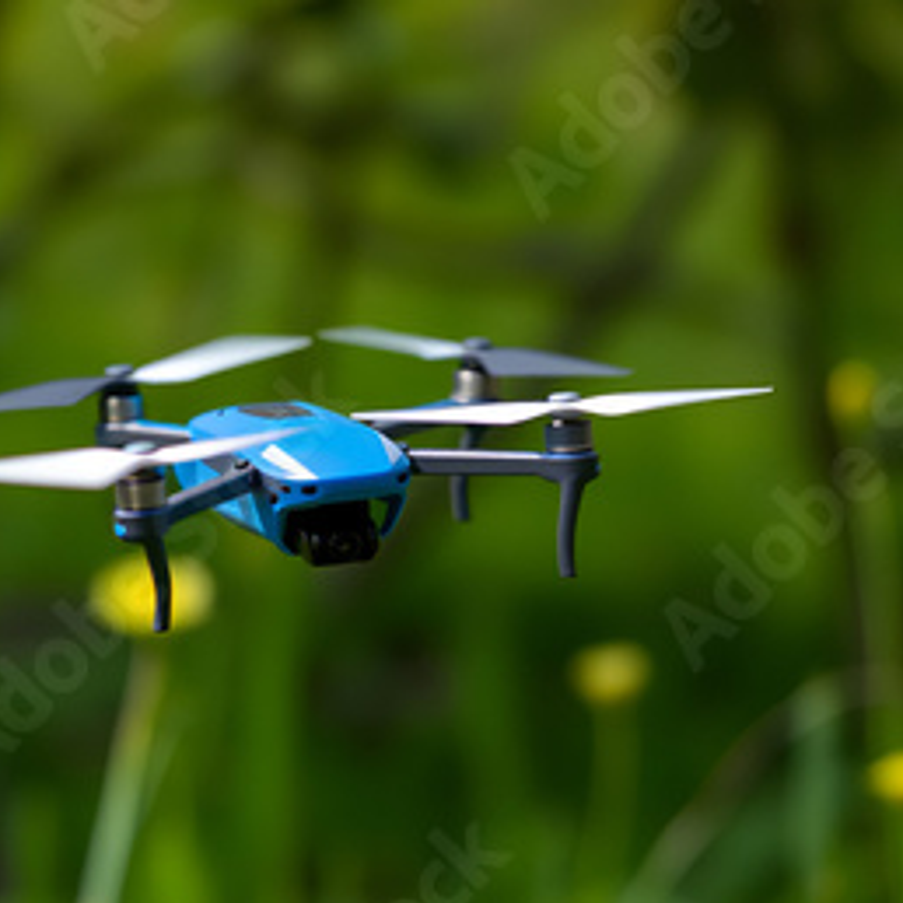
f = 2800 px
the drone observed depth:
1100mm
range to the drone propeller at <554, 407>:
1127mm
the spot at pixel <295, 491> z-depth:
1079mm
